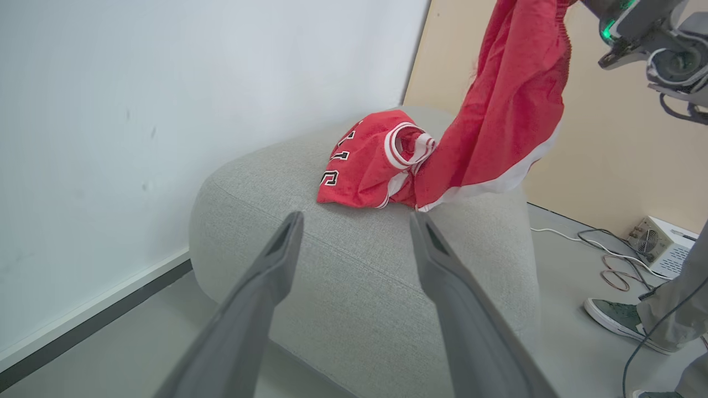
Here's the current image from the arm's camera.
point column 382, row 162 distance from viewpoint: 13.5 in
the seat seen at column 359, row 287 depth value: 13.2 in
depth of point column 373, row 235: 14.1 in
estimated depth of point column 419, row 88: 52.9 in
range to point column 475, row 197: 19.2 in
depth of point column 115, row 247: 18.0 in
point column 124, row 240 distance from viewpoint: 18.4 in
